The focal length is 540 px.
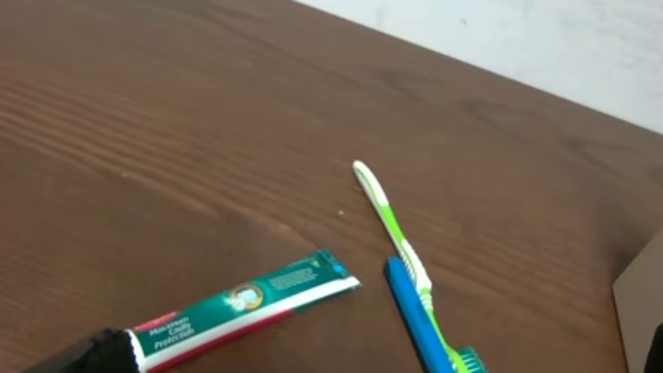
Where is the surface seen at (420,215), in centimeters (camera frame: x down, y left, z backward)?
(2.0, -6.3, -37.4)

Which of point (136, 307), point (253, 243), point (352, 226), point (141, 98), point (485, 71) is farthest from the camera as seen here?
point (485, 71)

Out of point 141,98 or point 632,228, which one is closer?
point 141,98

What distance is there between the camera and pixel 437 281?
33.1cm

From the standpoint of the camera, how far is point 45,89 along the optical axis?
376 millimetres

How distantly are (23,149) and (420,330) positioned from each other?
253 millimetres

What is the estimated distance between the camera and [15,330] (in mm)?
249

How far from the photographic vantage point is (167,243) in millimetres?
305

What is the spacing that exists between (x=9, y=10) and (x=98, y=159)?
191 millimetres

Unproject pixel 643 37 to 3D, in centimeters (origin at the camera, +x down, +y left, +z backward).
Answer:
(-15.7, -32.8, -52.8)

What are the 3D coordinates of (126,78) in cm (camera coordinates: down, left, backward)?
(-8.1, 15.1, -40.9)

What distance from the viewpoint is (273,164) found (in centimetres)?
37.7

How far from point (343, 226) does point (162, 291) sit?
11.6cm

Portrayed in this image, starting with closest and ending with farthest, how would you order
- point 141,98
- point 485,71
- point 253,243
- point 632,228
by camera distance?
point 253,243 < point 141,98 < point 632,228 < point 485,71

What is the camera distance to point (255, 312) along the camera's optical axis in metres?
0.264

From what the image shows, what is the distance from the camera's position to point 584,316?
1.109 ft

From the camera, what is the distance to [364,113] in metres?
0.457

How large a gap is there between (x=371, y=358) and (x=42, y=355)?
0.150m

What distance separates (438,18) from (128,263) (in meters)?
0.422

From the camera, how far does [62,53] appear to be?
0.412 metres

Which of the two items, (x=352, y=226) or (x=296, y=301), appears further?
(x=352, y=226)

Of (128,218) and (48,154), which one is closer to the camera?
(128,218)

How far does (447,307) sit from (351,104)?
20.9cm
